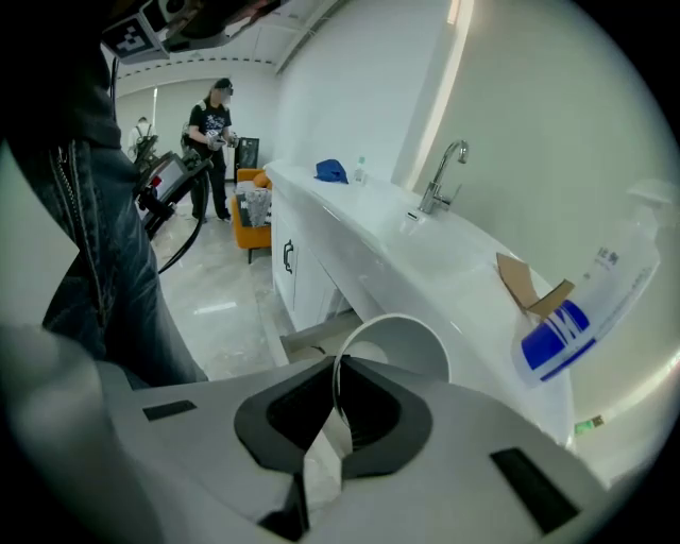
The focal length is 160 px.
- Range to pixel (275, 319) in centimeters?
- It's 94.2 cm away.
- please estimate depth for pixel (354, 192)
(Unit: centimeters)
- I'd estimate 54.6 cm.
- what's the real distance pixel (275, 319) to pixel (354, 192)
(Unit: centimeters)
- approx 83.6 cm
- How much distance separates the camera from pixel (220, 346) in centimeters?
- Pixel (220, 346) sits about 72.6 cm away.
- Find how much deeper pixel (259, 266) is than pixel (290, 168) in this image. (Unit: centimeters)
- I'd say 59.9 cm.
